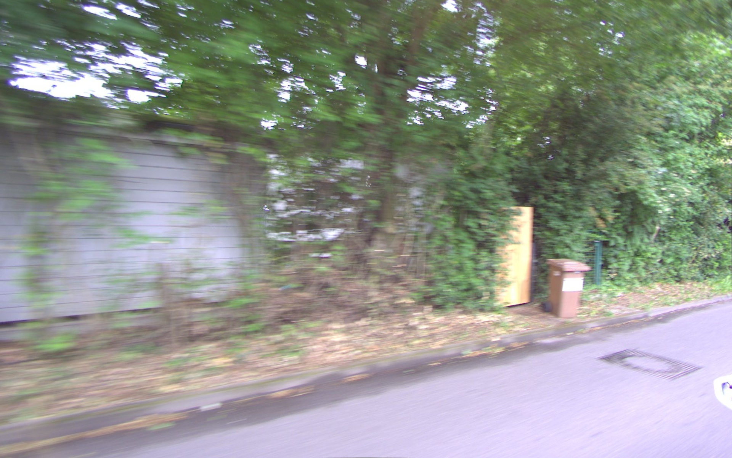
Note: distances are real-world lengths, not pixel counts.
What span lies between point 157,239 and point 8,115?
177cm

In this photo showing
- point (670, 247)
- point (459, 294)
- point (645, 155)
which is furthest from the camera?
point (670, 247)

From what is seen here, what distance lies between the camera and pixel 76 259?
13.2 ft

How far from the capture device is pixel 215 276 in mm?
4232

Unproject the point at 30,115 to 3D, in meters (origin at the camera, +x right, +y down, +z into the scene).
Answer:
(-2.85, -0.94, 3.17)

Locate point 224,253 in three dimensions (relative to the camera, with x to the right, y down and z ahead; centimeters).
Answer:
(-186, 27, 485)

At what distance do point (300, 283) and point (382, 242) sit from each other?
1.40 m

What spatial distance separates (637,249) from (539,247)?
3605mm

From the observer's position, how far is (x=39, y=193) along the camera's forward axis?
11.1 feet

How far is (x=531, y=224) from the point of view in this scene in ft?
23.0

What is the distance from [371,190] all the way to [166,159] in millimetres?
2645

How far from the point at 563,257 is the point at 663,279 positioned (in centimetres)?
526

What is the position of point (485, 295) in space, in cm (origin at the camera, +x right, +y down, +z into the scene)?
(194, 102, 624)

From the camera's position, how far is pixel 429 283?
5786 millimetres

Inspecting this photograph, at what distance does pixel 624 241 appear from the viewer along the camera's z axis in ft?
27.1

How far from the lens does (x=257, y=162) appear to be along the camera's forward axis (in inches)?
148

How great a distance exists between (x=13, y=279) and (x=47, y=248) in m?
0.40

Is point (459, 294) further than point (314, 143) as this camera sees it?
Yes

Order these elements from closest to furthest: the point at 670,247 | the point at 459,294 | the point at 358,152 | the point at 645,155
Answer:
the point at 358,152
the point at 459,294
the point at 645,155
the point at 670,247

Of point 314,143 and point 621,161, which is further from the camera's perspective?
point 621,161

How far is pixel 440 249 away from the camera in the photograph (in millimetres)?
5882

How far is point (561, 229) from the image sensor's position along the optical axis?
6860 mm

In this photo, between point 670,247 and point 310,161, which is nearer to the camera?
point 310,161
